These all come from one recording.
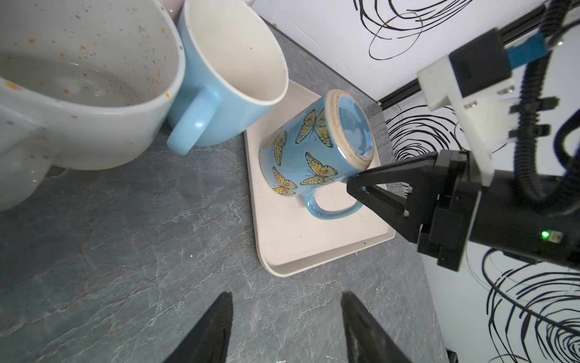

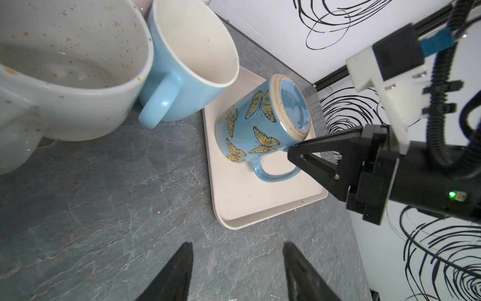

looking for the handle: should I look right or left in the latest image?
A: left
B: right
A

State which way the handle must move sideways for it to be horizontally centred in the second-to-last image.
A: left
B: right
B

